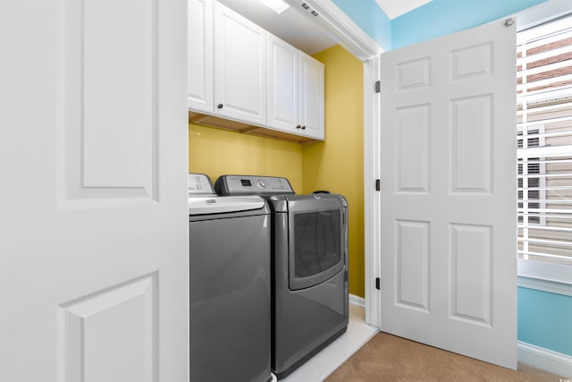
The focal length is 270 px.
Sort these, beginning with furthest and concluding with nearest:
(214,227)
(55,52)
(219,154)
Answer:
(219,154), (214,227), (55,52)

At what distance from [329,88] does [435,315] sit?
2163 mm

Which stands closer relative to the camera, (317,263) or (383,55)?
(317,263)

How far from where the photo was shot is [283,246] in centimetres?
152

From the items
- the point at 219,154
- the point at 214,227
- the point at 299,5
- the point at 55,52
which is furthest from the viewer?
the point at 219,154

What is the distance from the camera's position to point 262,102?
212 centimetres

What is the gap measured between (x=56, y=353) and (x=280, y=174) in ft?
7.65

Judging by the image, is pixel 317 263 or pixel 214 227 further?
pixel 317 263

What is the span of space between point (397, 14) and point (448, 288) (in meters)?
2.14

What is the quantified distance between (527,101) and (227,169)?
2.15 metres

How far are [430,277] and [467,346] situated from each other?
453 mm

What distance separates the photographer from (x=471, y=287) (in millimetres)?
1731

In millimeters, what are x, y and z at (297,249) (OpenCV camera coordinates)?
(65, 340, 1591)

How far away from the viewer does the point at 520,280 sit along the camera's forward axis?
68.4 inches

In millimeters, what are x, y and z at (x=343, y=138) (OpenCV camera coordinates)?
(563, -515, 2650)

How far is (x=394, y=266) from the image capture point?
202 cm

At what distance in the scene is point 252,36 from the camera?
6.70ft

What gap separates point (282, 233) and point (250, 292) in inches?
13.6

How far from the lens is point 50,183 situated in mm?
484

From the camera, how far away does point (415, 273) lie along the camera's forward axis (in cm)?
193

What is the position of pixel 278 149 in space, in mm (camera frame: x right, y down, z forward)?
(-76, -414, 2732)

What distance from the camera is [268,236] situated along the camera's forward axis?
1.46 m
